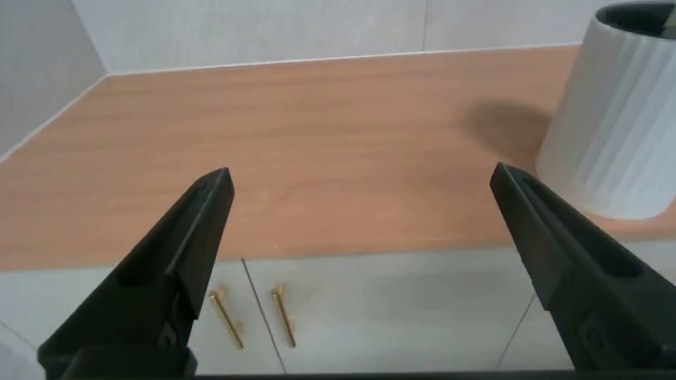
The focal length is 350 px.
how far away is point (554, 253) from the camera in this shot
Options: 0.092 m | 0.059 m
0.092 m
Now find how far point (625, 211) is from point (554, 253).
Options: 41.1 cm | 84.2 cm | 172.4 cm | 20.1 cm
41.1 cm
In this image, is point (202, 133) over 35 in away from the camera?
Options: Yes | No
No
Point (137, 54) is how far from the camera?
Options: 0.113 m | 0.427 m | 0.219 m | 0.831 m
0.831 m
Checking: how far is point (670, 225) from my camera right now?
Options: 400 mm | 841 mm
400 mm
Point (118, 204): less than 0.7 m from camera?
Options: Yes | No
Yes
